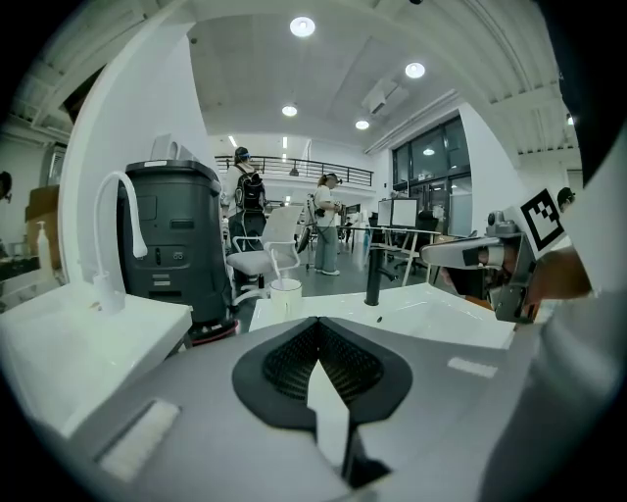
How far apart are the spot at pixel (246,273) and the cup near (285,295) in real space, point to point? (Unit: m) 0.75
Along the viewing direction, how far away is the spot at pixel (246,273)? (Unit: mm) 936
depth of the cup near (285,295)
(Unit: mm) 308
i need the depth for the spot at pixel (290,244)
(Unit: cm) 113
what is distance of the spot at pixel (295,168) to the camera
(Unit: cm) 570
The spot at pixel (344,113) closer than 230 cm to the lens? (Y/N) N
